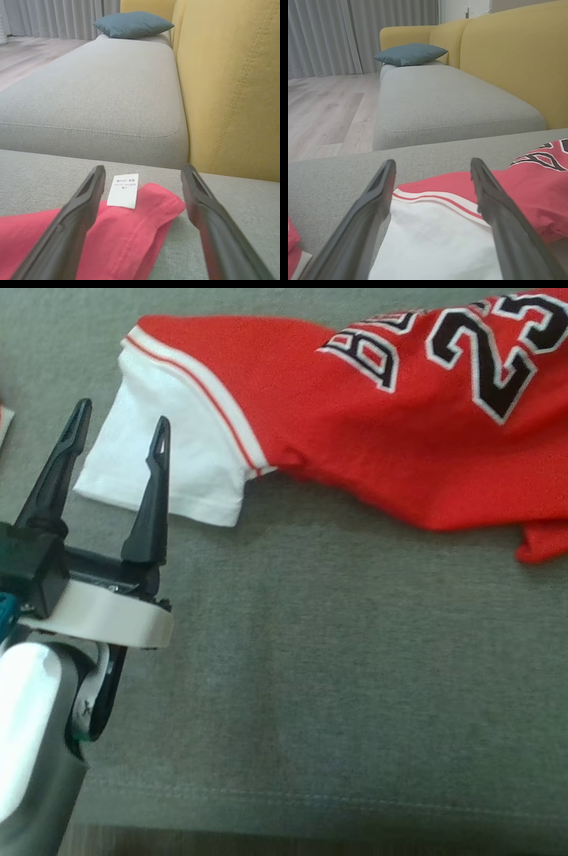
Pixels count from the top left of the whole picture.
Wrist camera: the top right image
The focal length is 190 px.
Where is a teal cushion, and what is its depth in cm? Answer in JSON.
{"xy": [410, 53], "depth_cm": 150.6}
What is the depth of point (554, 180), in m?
0.182
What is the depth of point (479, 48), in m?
1.130
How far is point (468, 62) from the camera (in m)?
1.311
